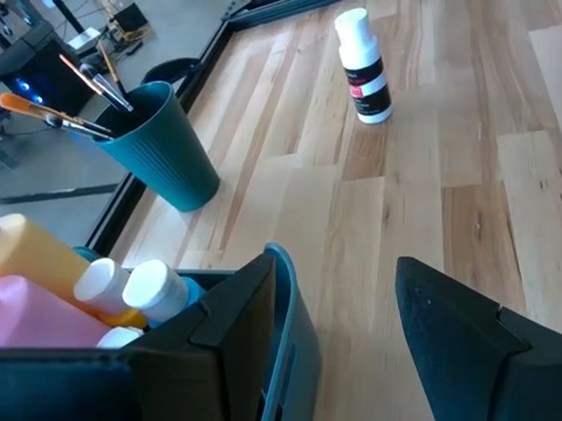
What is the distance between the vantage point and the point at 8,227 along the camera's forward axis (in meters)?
0.208

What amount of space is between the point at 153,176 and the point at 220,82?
0.852 feet

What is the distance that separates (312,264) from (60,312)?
0.545 ft

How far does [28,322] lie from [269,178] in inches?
9.54

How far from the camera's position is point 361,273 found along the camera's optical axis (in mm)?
266

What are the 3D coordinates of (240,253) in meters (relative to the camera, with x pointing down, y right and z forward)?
(0.036, -0.034, 0.324)

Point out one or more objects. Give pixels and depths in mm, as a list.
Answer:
- white bottle (361, 68): 318 mm

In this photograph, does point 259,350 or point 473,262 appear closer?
point 259,350

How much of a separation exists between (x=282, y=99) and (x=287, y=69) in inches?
2.64

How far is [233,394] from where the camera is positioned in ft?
0.215

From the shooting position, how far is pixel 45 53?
3032 millimetres

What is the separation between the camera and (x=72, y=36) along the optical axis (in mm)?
4001

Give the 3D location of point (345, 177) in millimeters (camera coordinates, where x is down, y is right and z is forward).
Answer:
(-29, 57, 332)

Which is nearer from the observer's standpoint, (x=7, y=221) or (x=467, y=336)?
(x=467, y=336)

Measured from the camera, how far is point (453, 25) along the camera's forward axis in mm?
414

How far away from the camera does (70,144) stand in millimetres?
2856

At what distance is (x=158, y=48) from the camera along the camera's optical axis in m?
3.477

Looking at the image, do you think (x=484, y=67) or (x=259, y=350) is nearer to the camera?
(x=259, y=350)
